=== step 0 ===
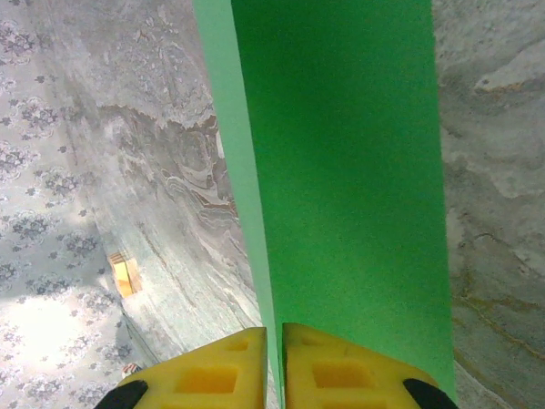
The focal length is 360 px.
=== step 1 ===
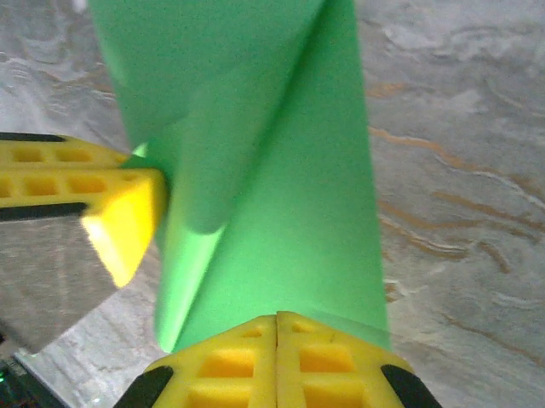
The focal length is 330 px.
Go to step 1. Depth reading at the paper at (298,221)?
approx. 9.8 centimeters
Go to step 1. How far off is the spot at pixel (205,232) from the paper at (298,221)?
approx. 3.6 centimeters
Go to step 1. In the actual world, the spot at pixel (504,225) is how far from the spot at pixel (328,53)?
approx. 5.5 centimeters
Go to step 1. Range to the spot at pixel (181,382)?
approx. 5.9 centimeters
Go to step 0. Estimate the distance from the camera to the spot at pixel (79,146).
approx. 51.9 centimeters
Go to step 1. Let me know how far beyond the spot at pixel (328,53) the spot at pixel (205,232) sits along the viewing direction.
approx. 3.5 centimeters
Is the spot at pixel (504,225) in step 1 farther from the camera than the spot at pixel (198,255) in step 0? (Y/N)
N
